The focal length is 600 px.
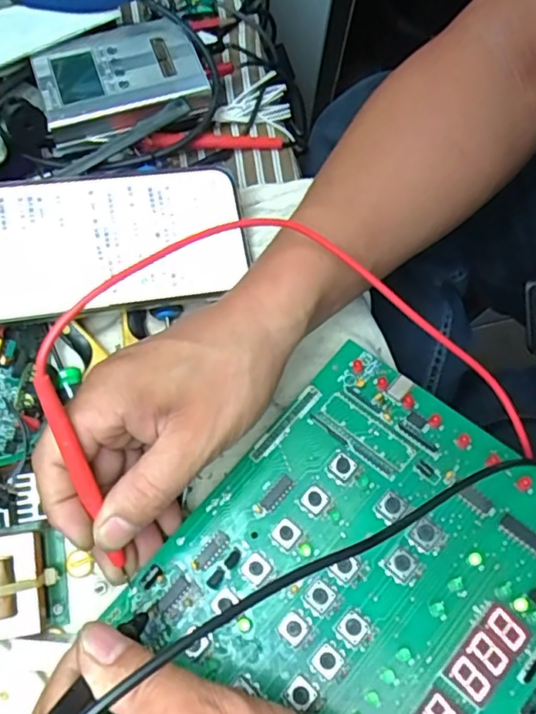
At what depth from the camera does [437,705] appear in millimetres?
254

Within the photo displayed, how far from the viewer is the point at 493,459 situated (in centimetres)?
30.0

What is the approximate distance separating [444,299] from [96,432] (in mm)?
275

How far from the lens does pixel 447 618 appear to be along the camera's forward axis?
274 mm

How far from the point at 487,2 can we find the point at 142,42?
206 mm

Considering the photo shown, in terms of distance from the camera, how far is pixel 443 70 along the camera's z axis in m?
0.336

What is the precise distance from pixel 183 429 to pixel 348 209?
14.3 cm

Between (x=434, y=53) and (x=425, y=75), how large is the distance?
0.67 inches

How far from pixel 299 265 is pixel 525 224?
0.238 m

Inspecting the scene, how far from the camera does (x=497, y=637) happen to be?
10.27 inches

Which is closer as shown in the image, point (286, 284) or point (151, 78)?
point (286, 284)

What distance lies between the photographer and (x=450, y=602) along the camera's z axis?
277 mm

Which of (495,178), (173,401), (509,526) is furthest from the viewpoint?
(495,178)

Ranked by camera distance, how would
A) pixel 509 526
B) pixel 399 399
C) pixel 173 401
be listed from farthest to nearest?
pixel 399 399, pixel 509 526, pixel 173 401

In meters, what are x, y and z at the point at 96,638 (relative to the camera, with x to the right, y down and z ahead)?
(-0.064, 0.105, 0.222)

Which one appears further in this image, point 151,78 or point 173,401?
point 151,78

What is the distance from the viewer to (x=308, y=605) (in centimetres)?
28.1

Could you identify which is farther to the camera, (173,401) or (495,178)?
(495,178)

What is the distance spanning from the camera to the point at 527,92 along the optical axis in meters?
0.337

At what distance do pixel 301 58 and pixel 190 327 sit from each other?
0.701 m

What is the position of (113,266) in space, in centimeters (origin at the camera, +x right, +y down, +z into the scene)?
(-8.5, -5.0, 32.5)

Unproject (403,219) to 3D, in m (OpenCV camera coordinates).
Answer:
(0.073, -0.074, 0.325)

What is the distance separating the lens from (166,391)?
0.846 feet
